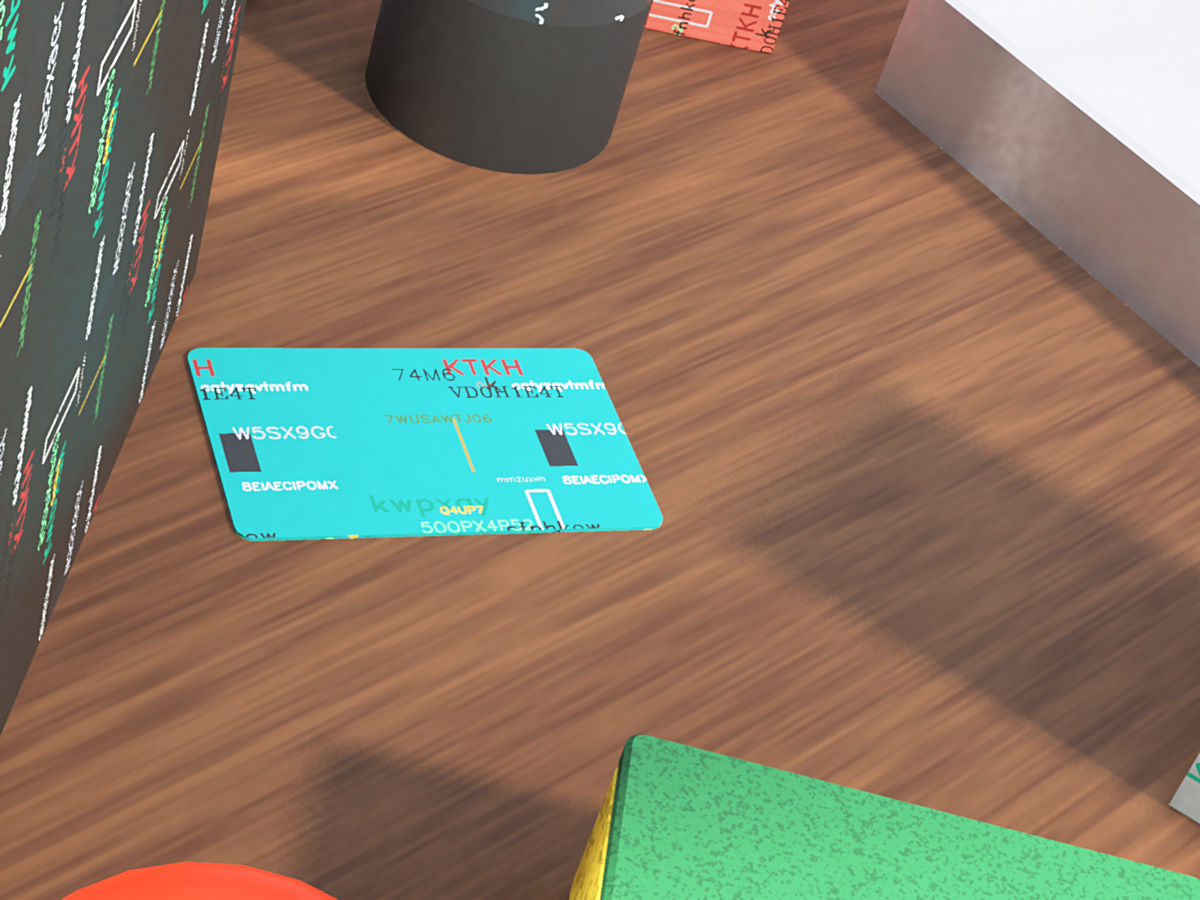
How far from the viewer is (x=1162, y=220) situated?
1.917 feet

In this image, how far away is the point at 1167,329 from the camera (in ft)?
1.940

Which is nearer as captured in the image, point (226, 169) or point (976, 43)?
point (226, 169)

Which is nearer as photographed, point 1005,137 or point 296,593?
point 296,593

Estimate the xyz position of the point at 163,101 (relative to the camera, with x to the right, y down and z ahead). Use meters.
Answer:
(-0.069, -0.055, 0.402)

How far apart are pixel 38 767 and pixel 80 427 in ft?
0.184

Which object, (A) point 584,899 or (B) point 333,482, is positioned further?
(B) point 333,482

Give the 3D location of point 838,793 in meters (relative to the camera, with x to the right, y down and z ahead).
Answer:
(0.038, 0.054, 0.399)

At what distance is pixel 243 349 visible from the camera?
504 millimetres

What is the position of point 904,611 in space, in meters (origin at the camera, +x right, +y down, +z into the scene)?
(0.060, 0.032, 0.496)

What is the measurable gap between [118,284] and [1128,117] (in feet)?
1.113

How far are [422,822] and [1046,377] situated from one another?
0.688ft

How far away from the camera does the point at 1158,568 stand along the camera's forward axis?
52.6 cm

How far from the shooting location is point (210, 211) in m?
0.537

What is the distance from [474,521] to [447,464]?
0.016 meters

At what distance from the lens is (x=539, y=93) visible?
56.2 cm

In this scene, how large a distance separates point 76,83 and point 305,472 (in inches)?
6.71

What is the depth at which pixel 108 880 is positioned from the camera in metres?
0.330

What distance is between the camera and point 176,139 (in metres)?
0.431

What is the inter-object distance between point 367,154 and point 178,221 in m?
0.108

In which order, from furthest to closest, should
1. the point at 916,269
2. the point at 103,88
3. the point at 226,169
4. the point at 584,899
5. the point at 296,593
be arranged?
the point at 916,269 > the point at 226,169 > the point at 296,593 > the point at 584,899 > the point at 103,88

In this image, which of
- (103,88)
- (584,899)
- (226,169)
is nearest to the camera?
(103,88)

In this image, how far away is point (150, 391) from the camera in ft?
1.603
